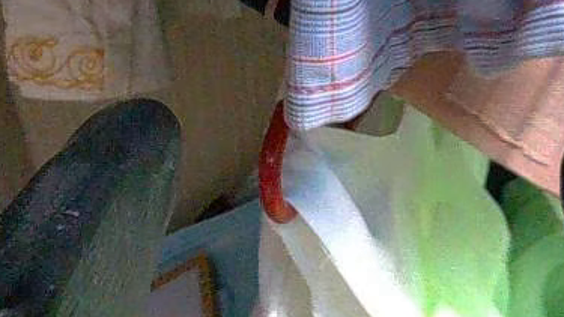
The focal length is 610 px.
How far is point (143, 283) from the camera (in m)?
0.086
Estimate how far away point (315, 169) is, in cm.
19.5
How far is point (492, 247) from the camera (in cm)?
27.4
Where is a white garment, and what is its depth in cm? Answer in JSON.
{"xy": [81, 21], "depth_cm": 36.4}
